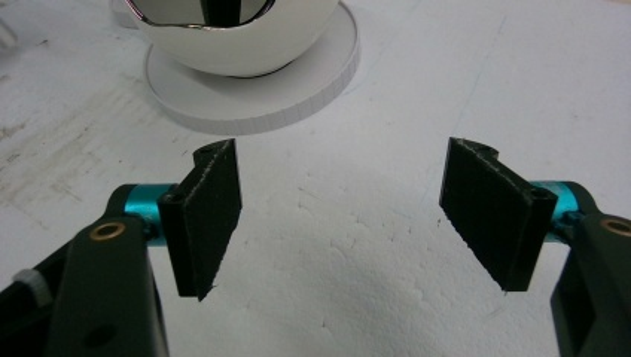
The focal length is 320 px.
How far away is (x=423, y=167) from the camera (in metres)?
0.190

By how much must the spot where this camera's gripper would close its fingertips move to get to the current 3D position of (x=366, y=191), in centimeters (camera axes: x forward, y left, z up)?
(7.3, -2.1, -0.1)

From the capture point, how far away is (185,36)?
17.1cm

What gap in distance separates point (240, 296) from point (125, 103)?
0.180m

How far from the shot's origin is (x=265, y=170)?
0.654 feet

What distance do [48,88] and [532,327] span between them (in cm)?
36.7

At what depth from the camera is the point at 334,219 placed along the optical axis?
178mm

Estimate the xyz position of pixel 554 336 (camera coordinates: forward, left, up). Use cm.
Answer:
(13.8, -10.3, -6.8)

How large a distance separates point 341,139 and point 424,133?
52mm

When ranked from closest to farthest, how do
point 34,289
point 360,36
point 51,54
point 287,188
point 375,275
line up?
1. point 34,289
2. point 375,275
3. point 287,188
4. point 360,36
5. point 51,54

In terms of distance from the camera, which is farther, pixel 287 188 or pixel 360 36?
pixel 360 36

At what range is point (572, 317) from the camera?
0.067 m

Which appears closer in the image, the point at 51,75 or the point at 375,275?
the point at 375,275

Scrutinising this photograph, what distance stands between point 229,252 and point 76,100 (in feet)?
0.633

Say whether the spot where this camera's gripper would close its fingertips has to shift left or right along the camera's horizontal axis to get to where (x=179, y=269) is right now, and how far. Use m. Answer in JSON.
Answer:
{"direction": "left", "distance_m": 0.042}

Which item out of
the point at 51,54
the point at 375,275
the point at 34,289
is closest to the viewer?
the point at 34,289

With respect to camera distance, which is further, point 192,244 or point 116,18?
point 116,18

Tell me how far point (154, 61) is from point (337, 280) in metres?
0.214

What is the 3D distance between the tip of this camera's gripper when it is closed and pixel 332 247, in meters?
0.064

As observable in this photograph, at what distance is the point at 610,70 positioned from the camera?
21.6 centimetres

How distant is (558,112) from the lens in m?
0.202

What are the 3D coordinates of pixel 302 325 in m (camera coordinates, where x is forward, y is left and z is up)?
(0.150, 0.006, -0.069)

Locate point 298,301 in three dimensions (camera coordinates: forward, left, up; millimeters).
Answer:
(156, 8, -60)

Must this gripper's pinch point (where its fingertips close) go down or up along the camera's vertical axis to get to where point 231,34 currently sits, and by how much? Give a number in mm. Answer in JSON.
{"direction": "up", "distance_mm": 81}

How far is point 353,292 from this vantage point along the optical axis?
0.156m

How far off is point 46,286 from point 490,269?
107mm

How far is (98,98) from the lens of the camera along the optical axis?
252mm
